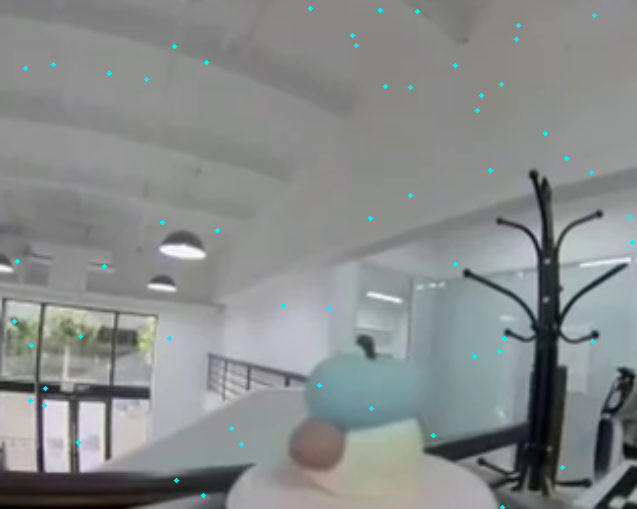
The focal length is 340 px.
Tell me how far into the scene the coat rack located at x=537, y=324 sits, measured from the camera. 0.70 metres
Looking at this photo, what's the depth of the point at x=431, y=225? 2.28 metres
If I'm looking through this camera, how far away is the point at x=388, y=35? 2.59 metres
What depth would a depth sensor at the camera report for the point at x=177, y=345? 6.41 metres
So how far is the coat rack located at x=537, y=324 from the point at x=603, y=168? 1.17 metres
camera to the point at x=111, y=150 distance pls 4.03 metres
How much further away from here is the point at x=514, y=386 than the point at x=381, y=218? 0.42 metres
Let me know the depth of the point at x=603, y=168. 1.32 metres
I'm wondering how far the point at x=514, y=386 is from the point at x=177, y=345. 5.89 metres
